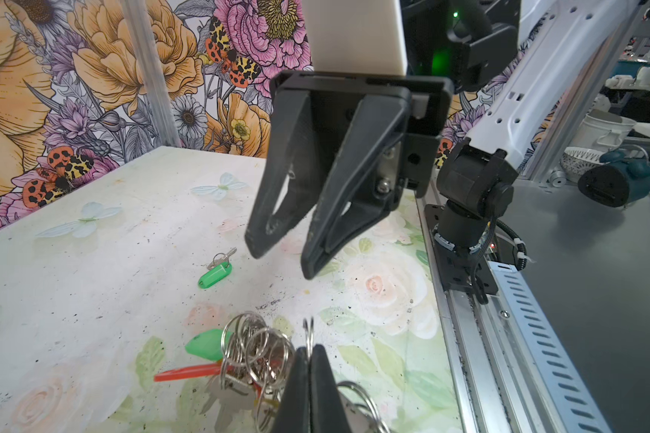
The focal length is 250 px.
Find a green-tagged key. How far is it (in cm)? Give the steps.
Position in the image: (203, 345)
Endpoints: (185, 345), (220, 344)
Span in pixels = √((220 - 185)² + (345 - 344)²) = 35 px
Actual span ≈ 3.8 cm
Depth = focal length × actual span / span in pixels = 250 × 3.8 / 35 = 27.1 cm
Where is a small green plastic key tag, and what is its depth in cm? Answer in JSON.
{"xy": [223, 269], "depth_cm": 36.4}
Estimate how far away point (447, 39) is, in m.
0.18
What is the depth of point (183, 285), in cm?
34.9
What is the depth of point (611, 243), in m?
0.43
